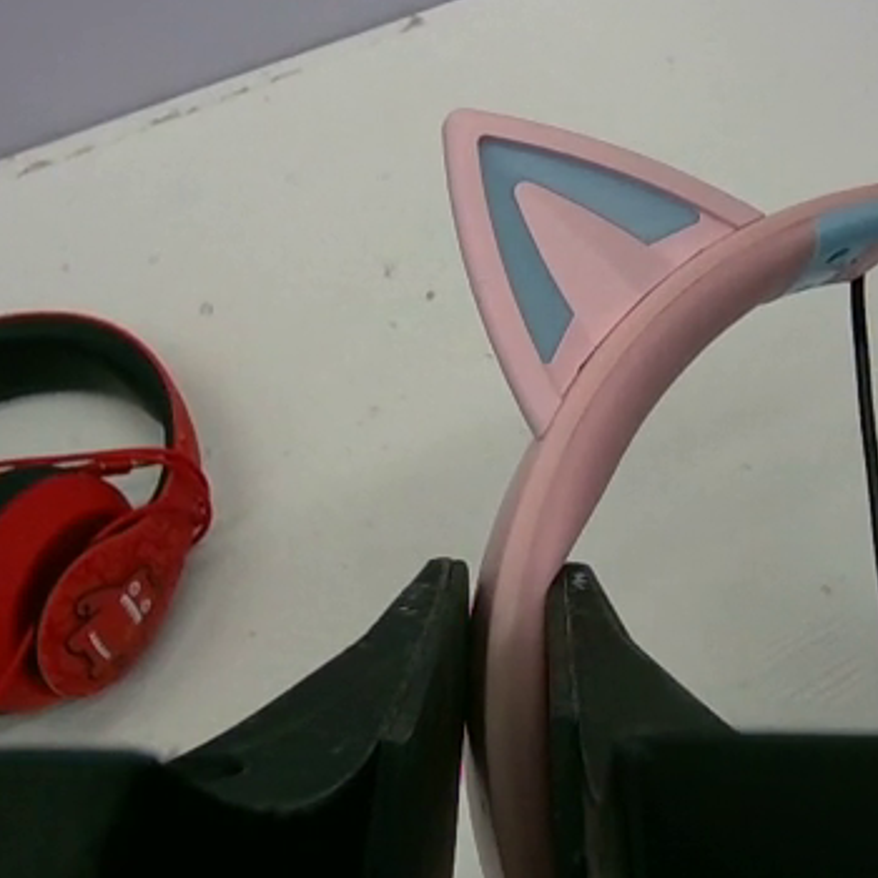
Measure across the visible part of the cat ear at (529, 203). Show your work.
Physical size ≈ 3.9 cm
Endpoints: (448, 121), (630, 305)
Apparent size = √((630 − 448)² + (305 − 121)²) = 259 px
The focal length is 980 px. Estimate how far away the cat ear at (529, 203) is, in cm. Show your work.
Depth = focal length × physical size / apparent size = 980 × 3.9 / 259 = 14.8 cm
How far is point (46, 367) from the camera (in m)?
0.43
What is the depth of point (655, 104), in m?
0.54
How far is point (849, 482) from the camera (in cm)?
41.7
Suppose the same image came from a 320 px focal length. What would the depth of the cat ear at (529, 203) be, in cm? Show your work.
Depth = focal length × physical size / apparent size = 320 × 3.9 / 259 = 4.8 cm
